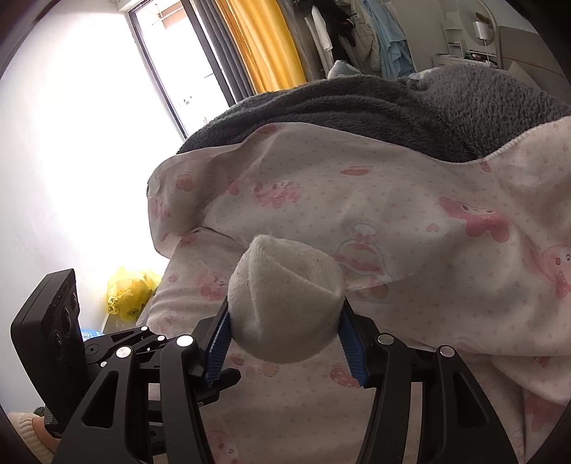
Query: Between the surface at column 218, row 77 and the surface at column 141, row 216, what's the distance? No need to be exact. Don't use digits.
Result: fifty-nine inches
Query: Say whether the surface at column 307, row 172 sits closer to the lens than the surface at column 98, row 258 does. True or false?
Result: true
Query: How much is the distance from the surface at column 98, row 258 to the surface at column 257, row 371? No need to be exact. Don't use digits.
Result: forty-eight inches
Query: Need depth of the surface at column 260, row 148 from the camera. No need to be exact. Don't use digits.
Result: ten inches
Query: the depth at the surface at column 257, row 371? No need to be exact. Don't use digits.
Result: seven inches
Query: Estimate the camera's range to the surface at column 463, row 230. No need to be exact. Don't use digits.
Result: four inches
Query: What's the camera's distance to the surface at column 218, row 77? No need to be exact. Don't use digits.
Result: sixty-four inches
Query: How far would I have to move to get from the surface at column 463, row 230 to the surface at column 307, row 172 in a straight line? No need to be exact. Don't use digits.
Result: six inches
